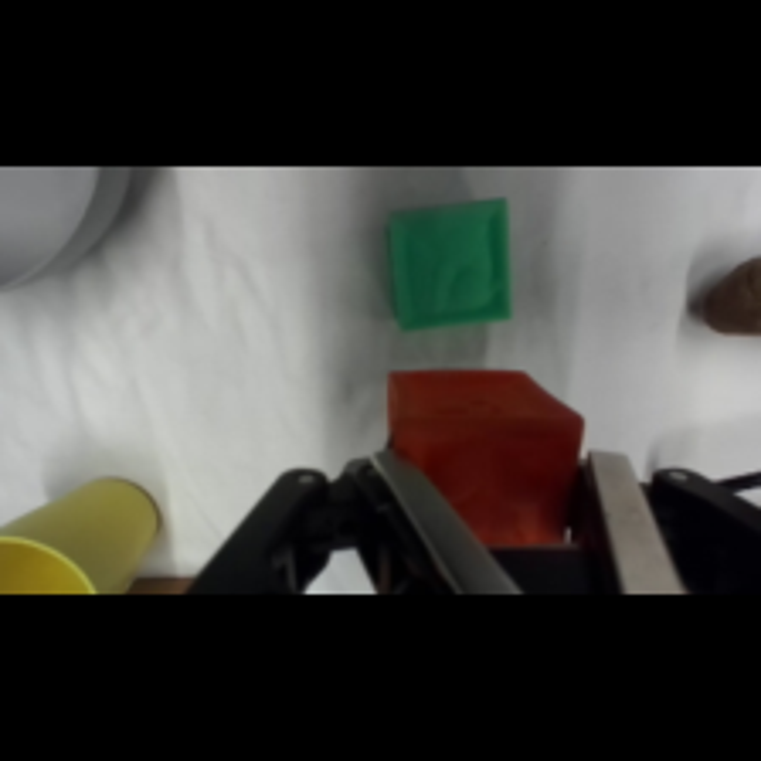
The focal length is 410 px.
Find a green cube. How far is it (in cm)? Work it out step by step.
Location: (450, 263)
Opposite edges: (446, 204), (451, 323)
Apparent span = sqrt((451 - 446)**2 + (323 - 204)**2) = 119 px
Physical span ~ 5.3 cm
Depth = focal length * physical span / apparent span = 410 * 5.3 / 119 = 18.3 cm
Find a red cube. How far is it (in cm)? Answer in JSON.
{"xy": [484, 450], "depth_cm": 11.4}
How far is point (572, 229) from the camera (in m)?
0.238
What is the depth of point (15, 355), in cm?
25.0
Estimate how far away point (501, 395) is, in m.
0.132
